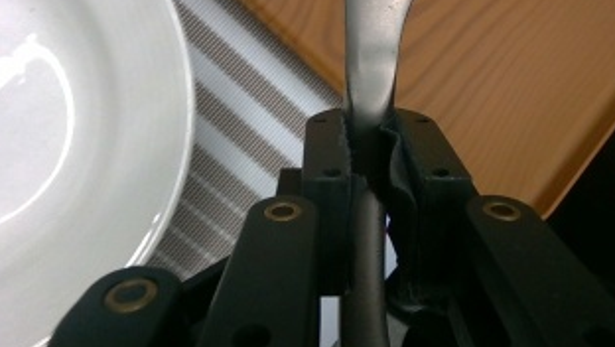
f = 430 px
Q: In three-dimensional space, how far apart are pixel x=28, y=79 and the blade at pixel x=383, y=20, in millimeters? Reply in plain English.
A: The 3D distance between pixel x=28, y=79 and the blade at pixel x=383, y=20 comes to 175 mm.
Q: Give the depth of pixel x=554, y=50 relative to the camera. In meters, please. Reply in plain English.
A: Pixel x=554, y=50 has a depth from the camera of 0.229 m.
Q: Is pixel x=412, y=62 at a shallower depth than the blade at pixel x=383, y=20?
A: Nope
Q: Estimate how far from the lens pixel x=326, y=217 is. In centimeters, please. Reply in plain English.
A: From the lens, pixel x=326, y=217 is about 7.7 cm away.
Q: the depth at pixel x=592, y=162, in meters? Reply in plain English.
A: Pixel x=592, y=162 lies at roughly 0.243 m from the camera.
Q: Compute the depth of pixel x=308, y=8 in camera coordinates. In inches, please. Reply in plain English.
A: Pixel x=308, y=8 is at a depth of 8.2 in.
